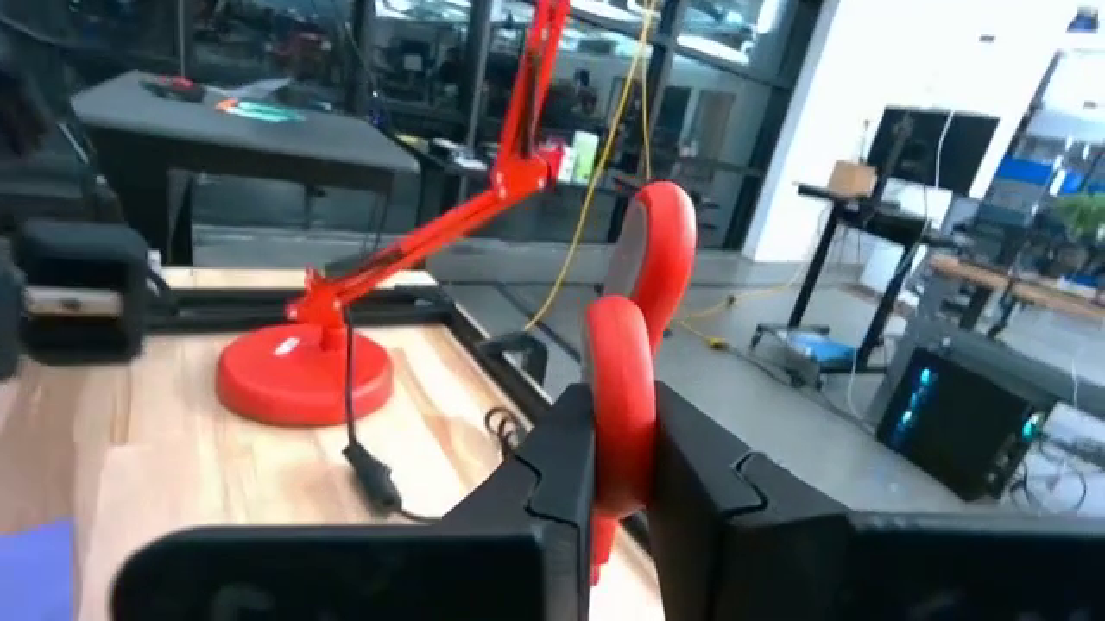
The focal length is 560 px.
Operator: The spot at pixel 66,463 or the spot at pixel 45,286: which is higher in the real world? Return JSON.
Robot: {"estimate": "spot at pixel 45,286"}
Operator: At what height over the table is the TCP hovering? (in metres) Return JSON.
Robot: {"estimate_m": 0.247}
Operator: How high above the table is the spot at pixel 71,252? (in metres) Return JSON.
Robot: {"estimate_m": 0.200}
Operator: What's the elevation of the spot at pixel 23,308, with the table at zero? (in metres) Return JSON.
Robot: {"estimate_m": 0.182}
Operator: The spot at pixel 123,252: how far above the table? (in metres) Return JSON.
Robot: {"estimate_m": 0.200}
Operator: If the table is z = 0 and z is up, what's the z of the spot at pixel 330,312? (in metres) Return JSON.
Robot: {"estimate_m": 0.062}
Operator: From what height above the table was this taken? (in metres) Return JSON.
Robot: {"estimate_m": 0.303}
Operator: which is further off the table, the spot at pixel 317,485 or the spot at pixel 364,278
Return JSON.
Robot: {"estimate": "spot at pixel 364,278"}
